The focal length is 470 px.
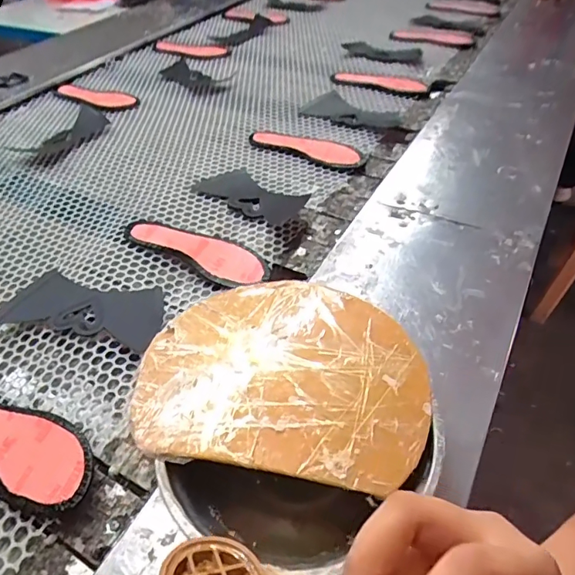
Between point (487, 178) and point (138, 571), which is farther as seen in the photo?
point (487, 178)

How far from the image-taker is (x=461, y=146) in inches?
30.43

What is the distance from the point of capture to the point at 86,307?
1.843ft

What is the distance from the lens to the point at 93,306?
22.07 inches

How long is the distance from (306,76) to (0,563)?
3.527ft

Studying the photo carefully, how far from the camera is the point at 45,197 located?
0.78 meters

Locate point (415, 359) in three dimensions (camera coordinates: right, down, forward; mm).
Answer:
(110, 62, 406)

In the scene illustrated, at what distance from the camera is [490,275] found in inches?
22.50

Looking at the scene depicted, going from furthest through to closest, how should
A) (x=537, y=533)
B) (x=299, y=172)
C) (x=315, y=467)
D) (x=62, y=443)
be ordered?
(x=537, y=533)
(x=299, y=172)
(x=62, y=443)
(x=315, y=467)

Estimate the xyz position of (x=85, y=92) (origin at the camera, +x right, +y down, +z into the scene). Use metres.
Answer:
(-0.459, -0.443, 1.065)

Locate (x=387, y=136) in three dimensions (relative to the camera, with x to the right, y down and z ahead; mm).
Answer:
(184, -278, 866)

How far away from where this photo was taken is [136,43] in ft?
4.21

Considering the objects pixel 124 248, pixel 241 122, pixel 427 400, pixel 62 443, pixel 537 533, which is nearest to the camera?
pixel 427 400

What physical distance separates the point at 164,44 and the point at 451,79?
770 mm

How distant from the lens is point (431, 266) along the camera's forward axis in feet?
1.91

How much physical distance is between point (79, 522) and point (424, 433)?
310mm

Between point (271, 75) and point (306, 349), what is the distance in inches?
37.21

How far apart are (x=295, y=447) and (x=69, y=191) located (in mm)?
634

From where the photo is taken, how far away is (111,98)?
3.406ft

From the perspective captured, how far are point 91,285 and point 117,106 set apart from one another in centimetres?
58.4

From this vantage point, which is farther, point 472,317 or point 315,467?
point 472,317

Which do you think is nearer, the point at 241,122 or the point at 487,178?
the point at 487,178

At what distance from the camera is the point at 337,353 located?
1.356 feet
